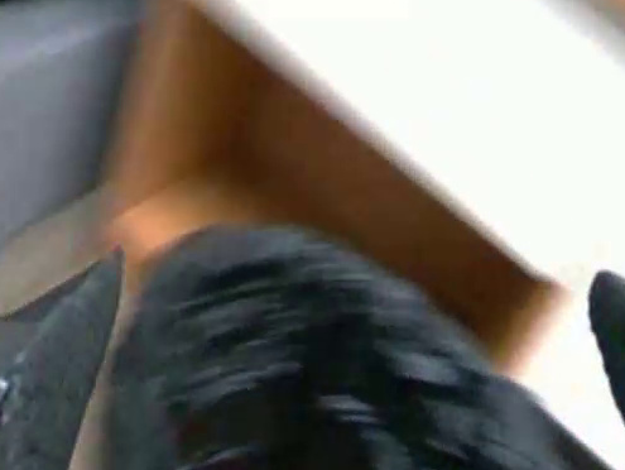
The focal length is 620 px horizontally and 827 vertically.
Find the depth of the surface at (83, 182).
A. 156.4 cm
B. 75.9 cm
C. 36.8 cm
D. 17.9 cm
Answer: B
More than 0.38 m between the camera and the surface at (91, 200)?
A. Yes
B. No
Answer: A
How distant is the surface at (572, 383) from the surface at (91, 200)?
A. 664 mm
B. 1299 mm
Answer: A
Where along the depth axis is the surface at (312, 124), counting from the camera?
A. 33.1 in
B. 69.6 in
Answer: A
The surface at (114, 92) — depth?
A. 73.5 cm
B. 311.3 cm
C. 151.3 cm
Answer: A
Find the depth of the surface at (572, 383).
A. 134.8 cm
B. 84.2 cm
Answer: B
